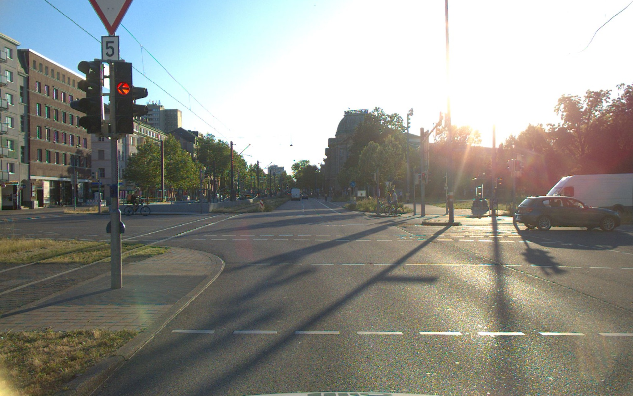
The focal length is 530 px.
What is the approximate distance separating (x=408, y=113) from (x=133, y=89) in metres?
67.3

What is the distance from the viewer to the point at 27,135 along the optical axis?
72.7 m

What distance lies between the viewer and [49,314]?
22.1 feet

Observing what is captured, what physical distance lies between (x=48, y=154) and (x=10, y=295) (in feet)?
258

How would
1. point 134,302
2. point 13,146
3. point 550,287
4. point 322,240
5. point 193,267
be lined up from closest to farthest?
point 134,302, point 550,287, point 193,267, point 322,240, point 13,146

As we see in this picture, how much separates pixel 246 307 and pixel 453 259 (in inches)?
273

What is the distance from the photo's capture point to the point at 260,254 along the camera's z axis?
44.3 feet

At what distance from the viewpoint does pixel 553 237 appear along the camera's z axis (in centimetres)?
1925

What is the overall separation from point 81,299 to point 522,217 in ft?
63.6

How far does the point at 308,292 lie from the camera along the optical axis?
835 cm

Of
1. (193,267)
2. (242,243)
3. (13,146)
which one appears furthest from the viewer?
(13,146)

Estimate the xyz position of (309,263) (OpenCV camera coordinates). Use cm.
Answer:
(-29, 146, 1197)

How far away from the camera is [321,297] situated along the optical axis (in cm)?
792

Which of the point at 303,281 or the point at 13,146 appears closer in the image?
the point at 303,281

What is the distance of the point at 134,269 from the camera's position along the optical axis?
10.8 meters

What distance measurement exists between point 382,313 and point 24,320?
14.5ft

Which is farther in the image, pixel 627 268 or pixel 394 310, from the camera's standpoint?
pixel 627 268

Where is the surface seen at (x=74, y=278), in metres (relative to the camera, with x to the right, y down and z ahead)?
(-4.61, 1.48, 9.93)

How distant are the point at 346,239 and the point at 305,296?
417 inches

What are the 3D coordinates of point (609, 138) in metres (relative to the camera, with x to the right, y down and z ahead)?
(39.52, -7.36, 73.21)

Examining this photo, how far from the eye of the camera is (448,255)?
13.5 meters

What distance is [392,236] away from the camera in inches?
767

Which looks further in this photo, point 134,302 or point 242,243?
point 242,243
